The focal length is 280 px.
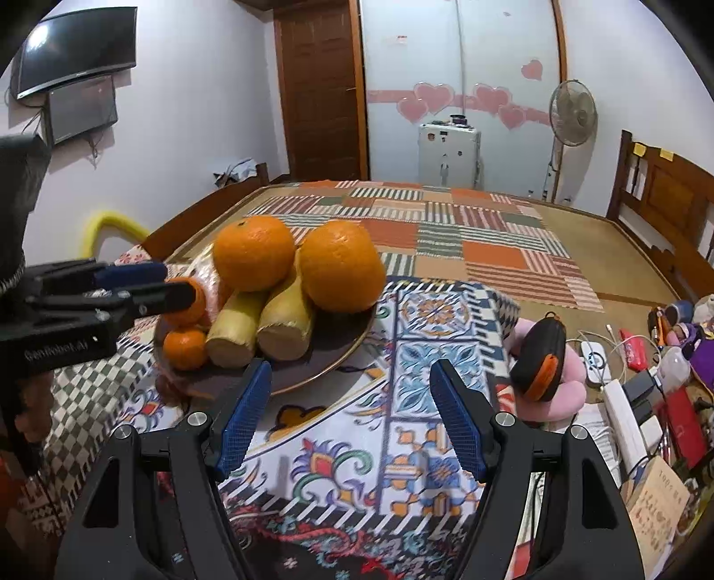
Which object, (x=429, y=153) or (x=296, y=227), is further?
(x=429, y=153)

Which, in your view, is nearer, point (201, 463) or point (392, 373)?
point (201, 463)

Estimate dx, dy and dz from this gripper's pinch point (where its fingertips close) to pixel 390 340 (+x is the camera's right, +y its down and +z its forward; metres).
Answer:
(0.031, -0.003, 0.080)

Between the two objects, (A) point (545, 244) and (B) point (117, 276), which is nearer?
(B) point (117, 276)

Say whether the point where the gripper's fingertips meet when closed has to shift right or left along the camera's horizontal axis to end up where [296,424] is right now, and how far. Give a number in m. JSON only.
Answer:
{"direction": "left", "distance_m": 0.034}

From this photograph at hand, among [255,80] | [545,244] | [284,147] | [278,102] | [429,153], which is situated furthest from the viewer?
[284,147]

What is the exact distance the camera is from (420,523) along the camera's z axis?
4.00 inches

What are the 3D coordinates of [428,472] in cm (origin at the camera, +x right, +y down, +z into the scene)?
(4.3, 9.7, 12.5)

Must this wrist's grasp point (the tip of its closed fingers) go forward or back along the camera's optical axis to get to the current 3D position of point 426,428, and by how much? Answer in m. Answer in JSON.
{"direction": "forward", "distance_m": 0.019}

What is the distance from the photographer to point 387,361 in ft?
0.635

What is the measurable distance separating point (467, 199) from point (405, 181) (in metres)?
1.030

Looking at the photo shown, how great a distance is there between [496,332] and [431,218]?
0.723 metres

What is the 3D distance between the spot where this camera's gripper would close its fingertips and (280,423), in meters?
0.068

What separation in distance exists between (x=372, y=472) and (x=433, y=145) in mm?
1692

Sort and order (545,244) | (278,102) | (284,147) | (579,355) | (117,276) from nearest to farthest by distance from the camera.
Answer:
(117,276), (579,355), (545,244), (278,102), (284,147)

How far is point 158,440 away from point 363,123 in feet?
6.837

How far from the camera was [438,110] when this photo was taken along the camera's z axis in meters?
1.535

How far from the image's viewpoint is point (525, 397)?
27.2cm

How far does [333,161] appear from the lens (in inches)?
98.61

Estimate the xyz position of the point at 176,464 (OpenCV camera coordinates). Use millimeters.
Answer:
(-46, 44, 52)

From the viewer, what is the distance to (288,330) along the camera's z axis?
0.168 m

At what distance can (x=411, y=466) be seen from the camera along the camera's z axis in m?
0.129

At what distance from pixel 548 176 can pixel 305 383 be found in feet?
6.739

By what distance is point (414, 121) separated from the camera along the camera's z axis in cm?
163.8

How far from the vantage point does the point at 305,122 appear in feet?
7.589

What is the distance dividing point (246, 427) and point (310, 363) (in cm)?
9.4

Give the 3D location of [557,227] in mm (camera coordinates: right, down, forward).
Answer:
(792, -262, 809)
